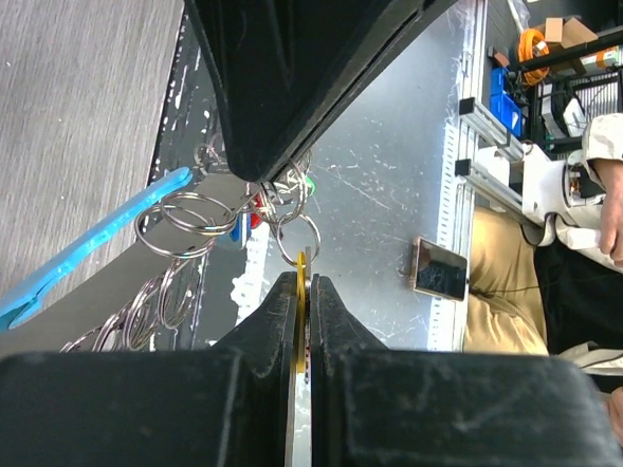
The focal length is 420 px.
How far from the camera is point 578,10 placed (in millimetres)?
3578

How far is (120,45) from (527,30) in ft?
12.469

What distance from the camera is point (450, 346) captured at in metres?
0.685

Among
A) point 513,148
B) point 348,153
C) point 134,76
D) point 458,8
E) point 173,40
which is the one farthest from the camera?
point 513,148

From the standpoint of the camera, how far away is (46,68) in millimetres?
288

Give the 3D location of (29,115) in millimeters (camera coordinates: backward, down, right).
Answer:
(-280, -81, -194)

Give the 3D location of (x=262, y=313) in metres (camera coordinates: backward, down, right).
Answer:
(-0.103, 0.020, -0.012)

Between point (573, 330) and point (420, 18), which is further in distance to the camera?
point (573, 330)

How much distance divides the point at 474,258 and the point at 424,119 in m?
0.350

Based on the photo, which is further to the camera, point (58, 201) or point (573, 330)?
point (573, 330)

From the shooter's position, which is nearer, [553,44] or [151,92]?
[151,92]

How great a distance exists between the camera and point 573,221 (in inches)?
34.62

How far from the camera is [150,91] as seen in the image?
341mm

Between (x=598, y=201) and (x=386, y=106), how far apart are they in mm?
550

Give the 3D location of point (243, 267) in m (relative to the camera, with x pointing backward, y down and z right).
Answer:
(-0.400, 0.033, -0.065)

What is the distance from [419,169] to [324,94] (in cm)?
55.7

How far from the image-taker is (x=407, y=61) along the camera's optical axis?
61.7 centimetres

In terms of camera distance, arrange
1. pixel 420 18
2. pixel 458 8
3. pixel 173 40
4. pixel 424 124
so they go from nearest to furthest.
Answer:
pixel 420 18
pixel 173 40
pixel 424 124
pixel 458 8

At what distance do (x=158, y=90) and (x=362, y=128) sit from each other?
0.273 metres

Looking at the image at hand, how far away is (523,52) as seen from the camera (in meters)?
3.175

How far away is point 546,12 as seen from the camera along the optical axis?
11.541ft

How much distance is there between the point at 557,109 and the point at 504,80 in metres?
0.691

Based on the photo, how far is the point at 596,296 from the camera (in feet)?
2.942
